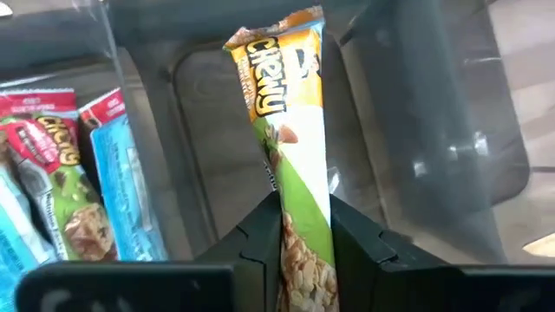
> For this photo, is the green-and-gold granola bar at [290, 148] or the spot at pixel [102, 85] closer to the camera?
The green-and-gold granola bar at [290, 148].
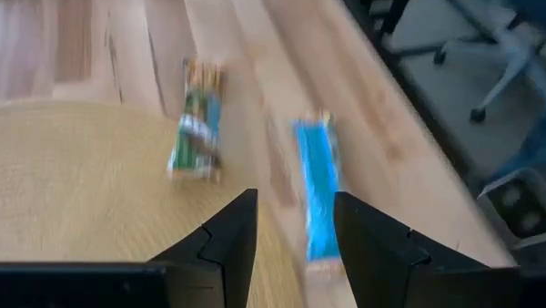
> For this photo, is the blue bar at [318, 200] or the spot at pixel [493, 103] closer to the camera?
The blue bar at [318, 200].
